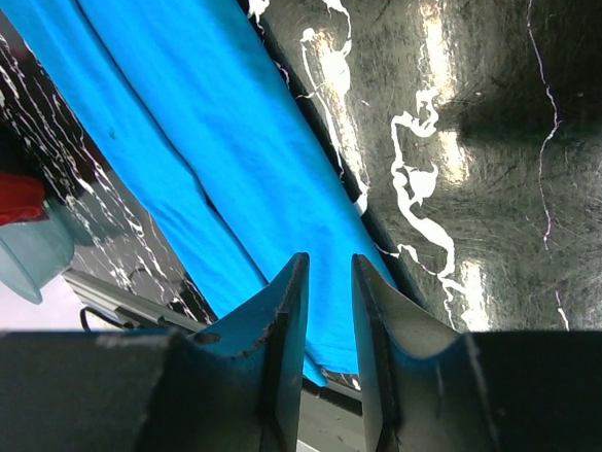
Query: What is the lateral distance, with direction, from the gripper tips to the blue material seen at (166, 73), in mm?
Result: Close to 89 mm left.
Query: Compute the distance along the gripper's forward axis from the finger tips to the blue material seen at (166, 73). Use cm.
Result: I'd say 11.6 cm.
